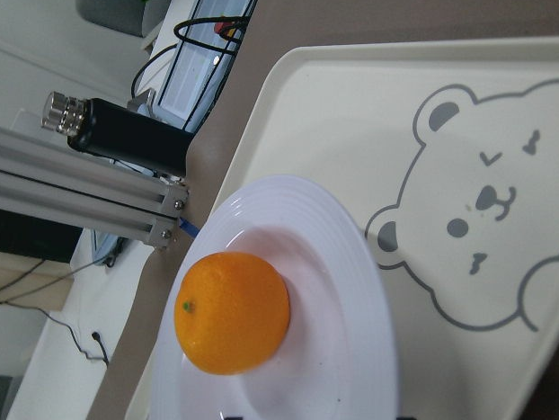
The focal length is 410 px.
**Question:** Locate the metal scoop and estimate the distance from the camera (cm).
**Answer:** I can't spot any metal scoop.

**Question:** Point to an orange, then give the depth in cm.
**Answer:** [232, 311], 19.8 centimeters

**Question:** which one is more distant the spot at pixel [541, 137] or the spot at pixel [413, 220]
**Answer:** The spot at pixel [413, 220].

